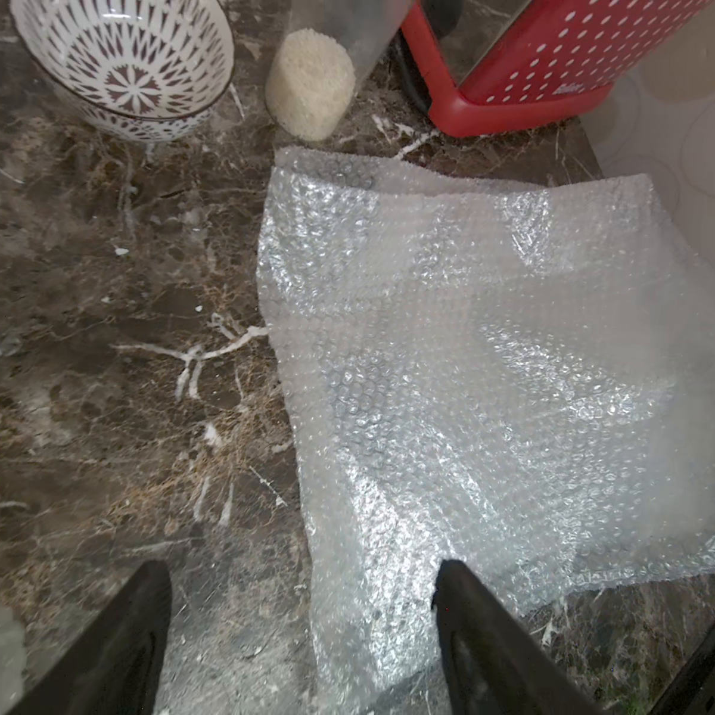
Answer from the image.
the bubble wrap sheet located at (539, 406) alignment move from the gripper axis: Right 0.21 meters / down 0.10 meters
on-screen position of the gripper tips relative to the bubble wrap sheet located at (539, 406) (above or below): Below
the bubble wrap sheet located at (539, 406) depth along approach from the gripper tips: 0.23 meters
